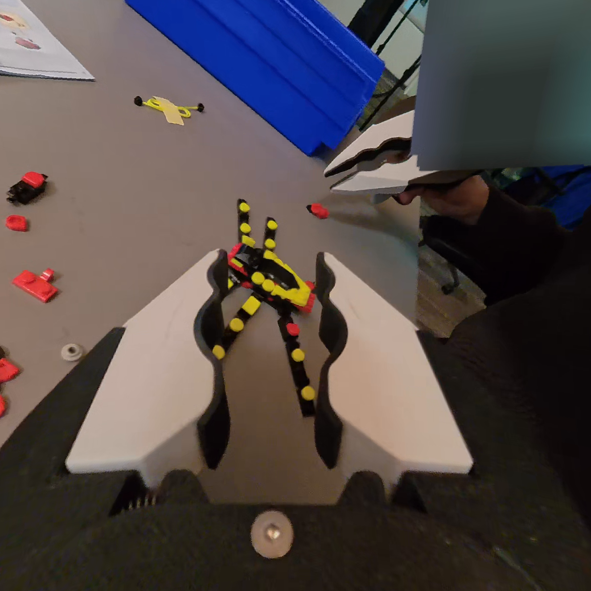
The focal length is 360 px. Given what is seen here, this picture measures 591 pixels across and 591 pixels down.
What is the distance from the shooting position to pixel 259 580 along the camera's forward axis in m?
0.046

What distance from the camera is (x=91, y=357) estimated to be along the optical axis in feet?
0.270

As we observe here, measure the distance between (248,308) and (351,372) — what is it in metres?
0.142

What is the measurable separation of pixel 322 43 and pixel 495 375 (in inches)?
13.22

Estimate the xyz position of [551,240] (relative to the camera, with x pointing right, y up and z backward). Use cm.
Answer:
(27.7, 6.1, -40.4)

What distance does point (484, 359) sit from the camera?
29.2 cm

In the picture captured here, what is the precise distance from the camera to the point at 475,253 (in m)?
0.428

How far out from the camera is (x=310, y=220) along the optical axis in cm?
34.5

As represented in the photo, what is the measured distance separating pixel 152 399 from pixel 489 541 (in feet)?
0.206

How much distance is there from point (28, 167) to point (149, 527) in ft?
0.718

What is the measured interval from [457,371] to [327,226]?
0.932 feet

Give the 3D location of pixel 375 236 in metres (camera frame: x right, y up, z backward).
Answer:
(0.089, 0.067, -0.408)

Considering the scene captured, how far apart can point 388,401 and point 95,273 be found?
165mm

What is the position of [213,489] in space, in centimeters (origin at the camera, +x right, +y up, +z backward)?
(-3.6, -8.4, -15.7)

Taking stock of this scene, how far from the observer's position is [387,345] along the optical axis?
0.090 meters

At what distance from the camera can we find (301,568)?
48 millimetres

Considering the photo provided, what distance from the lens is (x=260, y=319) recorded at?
0.759 ft

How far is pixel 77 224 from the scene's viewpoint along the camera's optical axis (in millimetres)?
191
